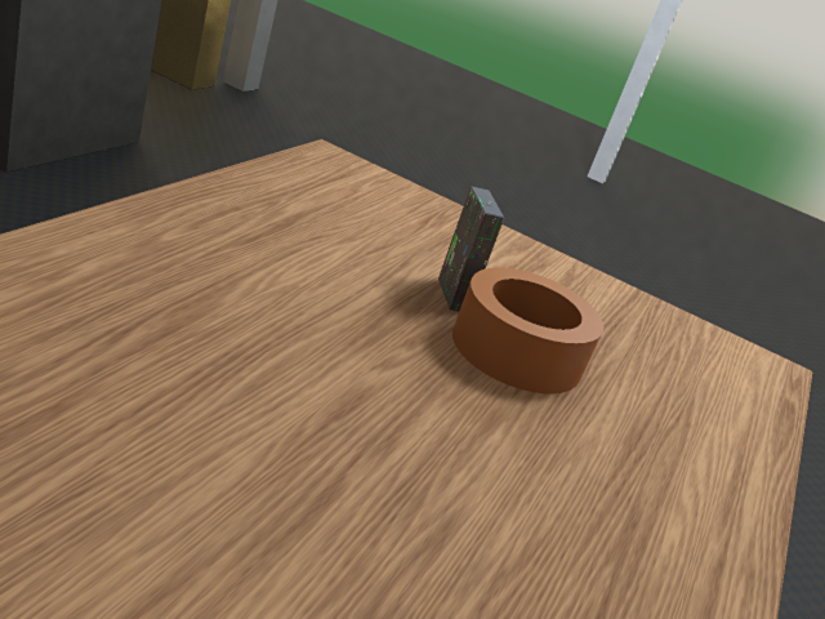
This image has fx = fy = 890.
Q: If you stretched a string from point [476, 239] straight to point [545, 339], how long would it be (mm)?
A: about 116 millimetres
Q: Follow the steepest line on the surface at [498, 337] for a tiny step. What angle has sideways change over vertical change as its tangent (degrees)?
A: about 0 degrees
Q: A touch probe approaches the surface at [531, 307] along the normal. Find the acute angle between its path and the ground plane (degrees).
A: about 0 degrees
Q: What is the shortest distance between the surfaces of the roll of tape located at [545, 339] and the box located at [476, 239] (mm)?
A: about 4 millimetres
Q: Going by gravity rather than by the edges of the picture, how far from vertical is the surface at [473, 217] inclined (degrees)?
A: about 0 degrees
